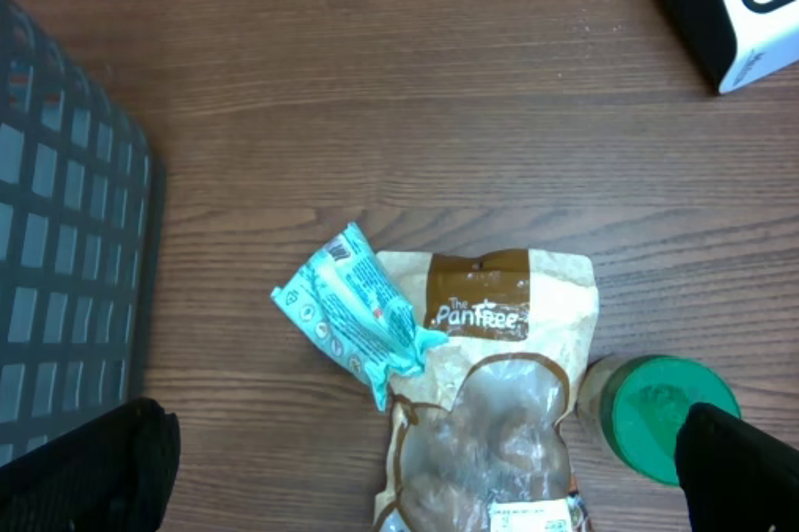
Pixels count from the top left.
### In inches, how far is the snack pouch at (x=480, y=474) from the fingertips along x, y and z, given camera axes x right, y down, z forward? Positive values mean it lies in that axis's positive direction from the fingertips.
1.6, 4.0, 8.4

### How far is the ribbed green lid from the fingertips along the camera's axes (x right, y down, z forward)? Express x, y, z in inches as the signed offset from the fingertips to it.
5.1, 1.4, 6.7

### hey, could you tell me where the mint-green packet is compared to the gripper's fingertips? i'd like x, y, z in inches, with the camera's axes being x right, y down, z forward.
-1.8, 0.0, 9.5

